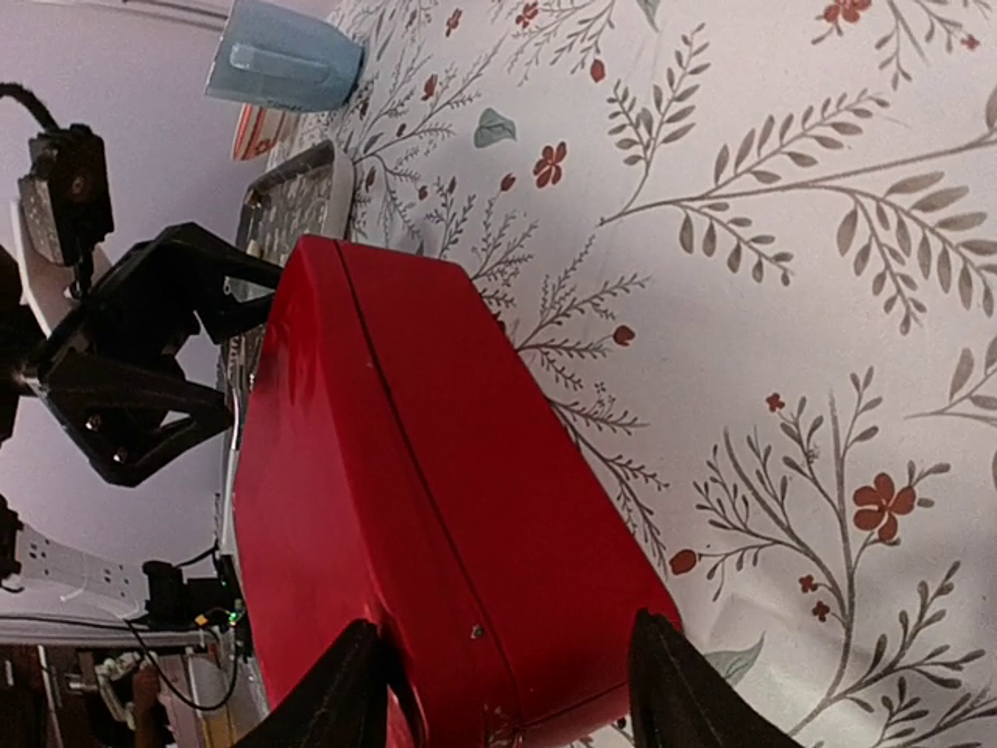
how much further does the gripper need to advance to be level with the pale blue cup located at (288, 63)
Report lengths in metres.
0.305 metres
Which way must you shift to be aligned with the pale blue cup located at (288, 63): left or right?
left
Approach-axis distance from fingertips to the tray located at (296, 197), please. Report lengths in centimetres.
40.3 centimetres
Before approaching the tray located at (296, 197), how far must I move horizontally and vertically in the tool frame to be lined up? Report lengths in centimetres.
18.5 centimetres to the left, then 4.3 centimetres up
